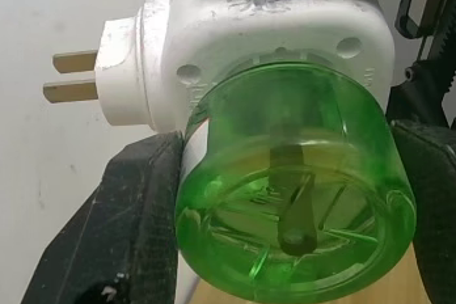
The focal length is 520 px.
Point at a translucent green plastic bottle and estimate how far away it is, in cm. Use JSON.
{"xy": [296, 203], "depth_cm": 8.6}
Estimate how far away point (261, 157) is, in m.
0.08
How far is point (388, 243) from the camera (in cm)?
8.7
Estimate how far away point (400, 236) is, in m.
0.09
